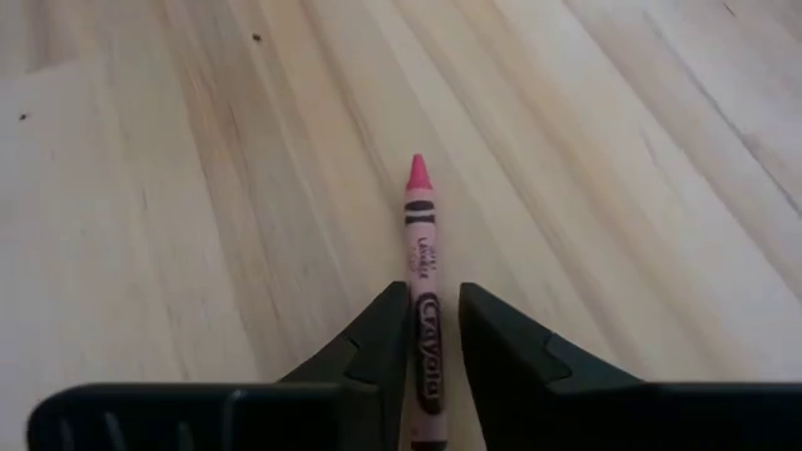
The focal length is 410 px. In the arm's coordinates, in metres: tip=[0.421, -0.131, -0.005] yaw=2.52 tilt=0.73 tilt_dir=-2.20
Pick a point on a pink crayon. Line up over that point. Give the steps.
Pink crayon: pixel (421, 271)
Spot straight below the gripper: (439, 297)
Offset right in the picture ≈ -0.005 m
Offset up in the picture ≈ 0.006 m
Picture right, in the arm's axes = (cos(yaw), sin(yaw)) = (cos(2.52), sin(2.52)) = (-0.813, 0.582)
Picture up, in the arm's axes = (-sin(yaw), cos(yaw)) = (-0.582, -0.813)
Move = offset right · picture right + offset up · picture up = -0.005 · (-0.813, 0.582) + 0.006 · (-0.582, -0.813) = (0.001, -0.008) m
Target = tip + move = (0.421, -0.131) + (0.001, -0.008) = (0.422, -0.139) m
Distance to move = √(0.001² + (-0.008)²) = 0.008 m
Lined up to begin with (within 0.02 m)? 0.008 < 0.02, so yes
